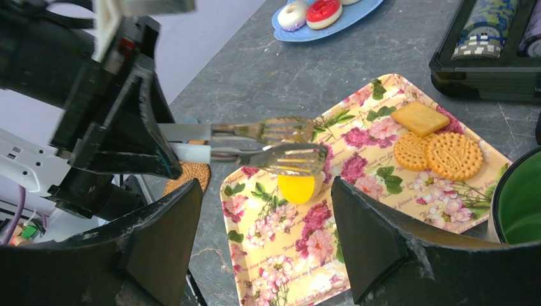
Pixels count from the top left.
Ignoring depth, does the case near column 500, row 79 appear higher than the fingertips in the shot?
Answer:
Yes.
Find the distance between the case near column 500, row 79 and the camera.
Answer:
25.6 cm.
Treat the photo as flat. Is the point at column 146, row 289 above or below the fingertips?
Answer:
Below.
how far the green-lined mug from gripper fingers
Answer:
19.1 cm.
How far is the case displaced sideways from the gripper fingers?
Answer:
Right: 21.8 cm.
